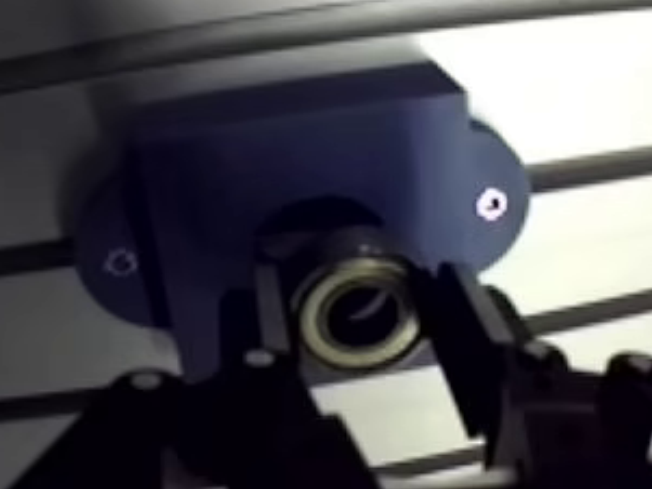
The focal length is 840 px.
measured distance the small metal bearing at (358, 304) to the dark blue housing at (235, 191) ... 3.7 centimeters
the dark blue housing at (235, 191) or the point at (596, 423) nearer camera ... The point at (596, 423)
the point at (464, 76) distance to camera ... 20.6 centimeters
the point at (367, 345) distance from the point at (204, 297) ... 4.1 centimeters
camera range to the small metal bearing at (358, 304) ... 18.3 centimeters
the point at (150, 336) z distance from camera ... 22.7 centimeters
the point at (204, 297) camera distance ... 19.4 centimeters
